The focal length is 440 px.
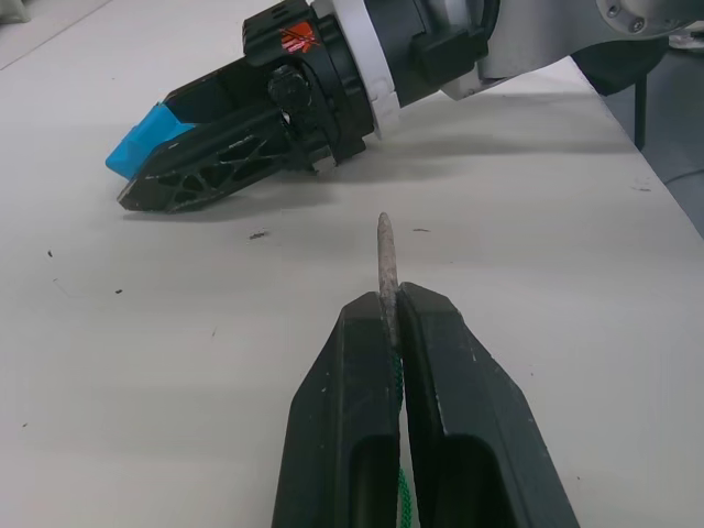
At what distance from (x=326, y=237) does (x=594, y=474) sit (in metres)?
0.11

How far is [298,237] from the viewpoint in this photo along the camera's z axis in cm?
16.1

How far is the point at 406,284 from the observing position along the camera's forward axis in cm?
9.6

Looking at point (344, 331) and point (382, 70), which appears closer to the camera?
point (344, 331)

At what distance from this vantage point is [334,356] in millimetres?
71

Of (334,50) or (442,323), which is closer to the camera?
(442,323)

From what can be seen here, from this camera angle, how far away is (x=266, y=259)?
154 mm

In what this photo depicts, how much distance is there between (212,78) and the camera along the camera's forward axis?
17.6 centimetres

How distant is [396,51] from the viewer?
0.507ft

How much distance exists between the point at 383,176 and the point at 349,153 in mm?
18

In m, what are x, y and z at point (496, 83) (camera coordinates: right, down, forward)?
(0.063, -0.078, 0.187)

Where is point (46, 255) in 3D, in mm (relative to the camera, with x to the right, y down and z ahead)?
(-117, -3, 165)

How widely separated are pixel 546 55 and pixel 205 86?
0.14 m

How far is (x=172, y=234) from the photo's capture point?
166 millimetres

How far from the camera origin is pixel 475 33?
0.15 metres

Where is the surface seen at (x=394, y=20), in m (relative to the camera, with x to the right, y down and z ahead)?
(0.015, -0.086, 0.152)

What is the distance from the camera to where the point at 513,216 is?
0.17 m

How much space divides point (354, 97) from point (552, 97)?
131 millimetres

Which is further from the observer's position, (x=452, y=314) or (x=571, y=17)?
(x=571, y=17)

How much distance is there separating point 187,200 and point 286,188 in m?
0.04

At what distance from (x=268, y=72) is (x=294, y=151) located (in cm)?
2.9
